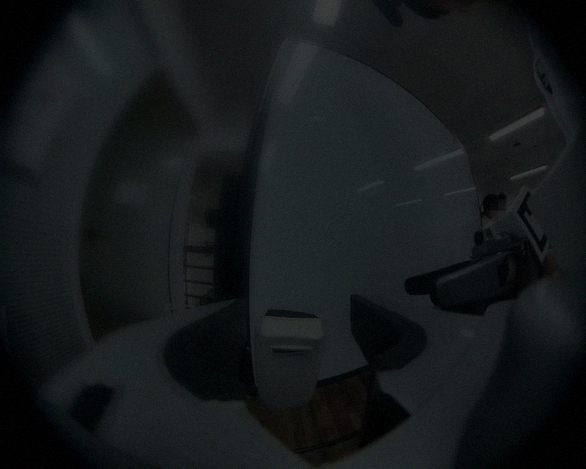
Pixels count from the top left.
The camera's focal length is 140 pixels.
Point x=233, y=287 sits 5.6 inches from the camera.
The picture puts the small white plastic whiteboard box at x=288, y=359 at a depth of 3.6 inches.
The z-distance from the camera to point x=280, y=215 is 6.5 inches.
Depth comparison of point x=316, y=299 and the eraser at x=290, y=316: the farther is point x=316, y=299.
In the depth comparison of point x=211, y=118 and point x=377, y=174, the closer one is point x=377, y=174.
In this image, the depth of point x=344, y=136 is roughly 7.8 inches.
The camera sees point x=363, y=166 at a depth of 7.9 inches.
